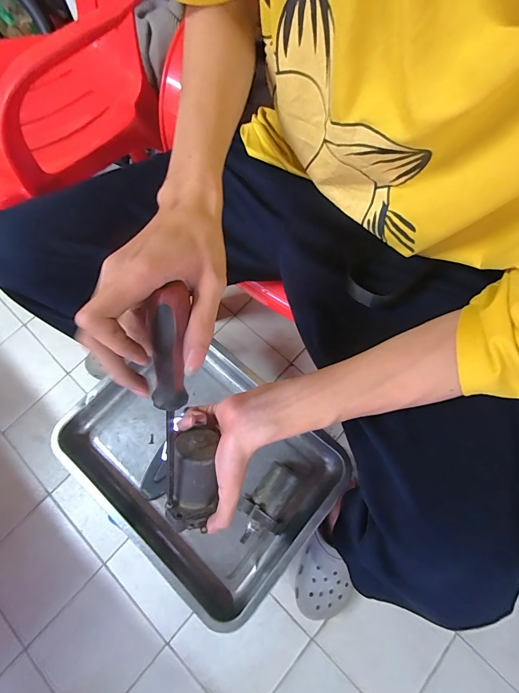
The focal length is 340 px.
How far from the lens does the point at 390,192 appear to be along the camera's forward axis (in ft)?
1.00

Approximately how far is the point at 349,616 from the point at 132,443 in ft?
1.86

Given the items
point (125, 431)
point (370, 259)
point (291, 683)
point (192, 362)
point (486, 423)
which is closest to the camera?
point (192, 362)

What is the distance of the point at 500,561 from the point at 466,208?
25.7cm

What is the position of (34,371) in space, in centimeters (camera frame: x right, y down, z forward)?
(-59.2, 6.6, 90.7)

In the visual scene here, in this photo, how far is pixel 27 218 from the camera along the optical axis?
0.38 m

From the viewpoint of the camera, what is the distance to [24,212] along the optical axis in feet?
1.24

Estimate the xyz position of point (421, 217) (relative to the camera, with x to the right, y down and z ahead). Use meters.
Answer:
(0.135, -0.107, 0.287)

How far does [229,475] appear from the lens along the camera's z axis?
320mm

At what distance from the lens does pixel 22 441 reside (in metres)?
0.83

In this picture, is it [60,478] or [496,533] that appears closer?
[496,533]

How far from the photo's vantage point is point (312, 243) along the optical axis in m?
0.41

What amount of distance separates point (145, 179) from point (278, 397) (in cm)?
30.3

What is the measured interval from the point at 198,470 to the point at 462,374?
0.807ft

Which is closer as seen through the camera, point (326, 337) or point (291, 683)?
point (326, 337)

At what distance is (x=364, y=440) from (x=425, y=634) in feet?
2.09

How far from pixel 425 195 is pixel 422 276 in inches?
3.49

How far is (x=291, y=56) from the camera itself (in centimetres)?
27.6

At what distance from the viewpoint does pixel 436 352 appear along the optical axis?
286 mm

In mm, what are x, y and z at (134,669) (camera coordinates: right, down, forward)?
(-248, 638, 681)

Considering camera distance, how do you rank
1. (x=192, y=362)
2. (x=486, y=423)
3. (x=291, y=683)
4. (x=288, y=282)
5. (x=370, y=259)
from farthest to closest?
(x=291, y=683), (x=288, y=282), (x=370, y=259), (x=486, y=423), (x=192, y=362)

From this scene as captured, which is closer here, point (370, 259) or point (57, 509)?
point (370, 259)

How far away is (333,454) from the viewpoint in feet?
1.77
